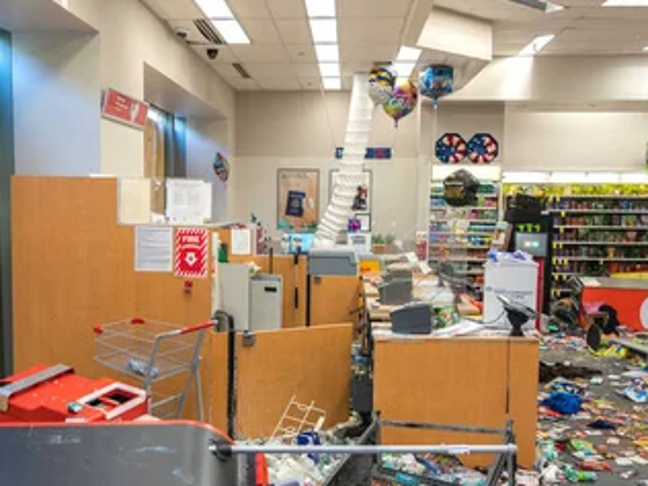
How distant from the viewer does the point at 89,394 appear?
10.9 ft

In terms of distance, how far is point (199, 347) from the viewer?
458 centimetres

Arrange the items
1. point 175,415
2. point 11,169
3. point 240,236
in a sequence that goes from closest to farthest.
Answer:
point 175,415 → point 11,169 → point 240,236

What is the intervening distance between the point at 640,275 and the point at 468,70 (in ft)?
16.0

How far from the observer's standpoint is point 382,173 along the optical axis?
534 inches

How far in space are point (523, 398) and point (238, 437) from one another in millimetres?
1829

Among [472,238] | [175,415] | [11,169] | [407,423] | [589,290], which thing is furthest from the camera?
[472,238]

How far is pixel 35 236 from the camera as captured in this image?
5174 mm

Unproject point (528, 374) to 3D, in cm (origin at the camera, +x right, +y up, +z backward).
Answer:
(122, -79, -462)

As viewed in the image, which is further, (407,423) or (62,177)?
(62,177)

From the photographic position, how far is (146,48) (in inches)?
293

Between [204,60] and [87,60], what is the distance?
465 centimetres

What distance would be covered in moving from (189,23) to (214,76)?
10.5 ft

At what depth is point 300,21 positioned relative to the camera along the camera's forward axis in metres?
8.23

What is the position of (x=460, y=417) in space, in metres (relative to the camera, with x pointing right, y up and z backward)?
(0.83, -1.06, -4.64)

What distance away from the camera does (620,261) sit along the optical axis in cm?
1339

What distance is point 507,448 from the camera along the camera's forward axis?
247 centimetres

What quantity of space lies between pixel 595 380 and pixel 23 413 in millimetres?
5528

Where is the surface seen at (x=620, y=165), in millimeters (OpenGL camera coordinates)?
(5348, 1384, -14338)

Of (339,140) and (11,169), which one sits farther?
(339,140)

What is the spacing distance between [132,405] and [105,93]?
3.41 m

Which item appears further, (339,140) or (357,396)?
(339,140)

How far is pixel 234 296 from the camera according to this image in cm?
573
